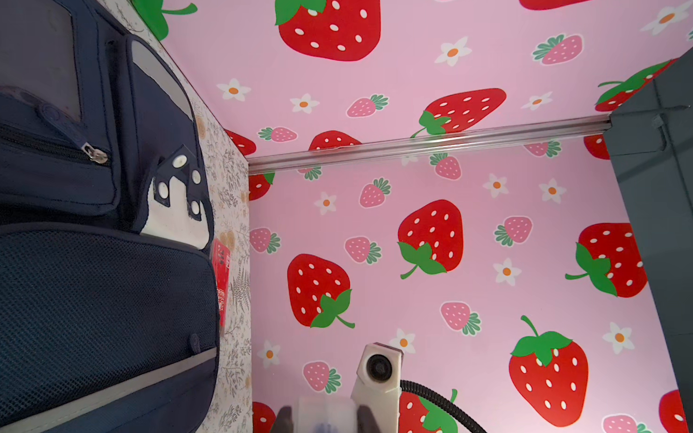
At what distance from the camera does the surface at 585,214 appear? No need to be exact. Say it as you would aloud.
eighty-three centimetres
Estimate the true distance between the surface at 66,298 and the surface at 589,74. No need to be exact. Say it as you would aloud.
ninety-three centimetres
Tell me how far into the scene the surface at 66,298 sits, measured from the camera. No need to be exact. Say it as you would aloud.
seventeen centimetres
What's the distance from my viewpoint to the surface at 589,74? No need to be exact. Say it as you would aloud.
seventy-two centimetres
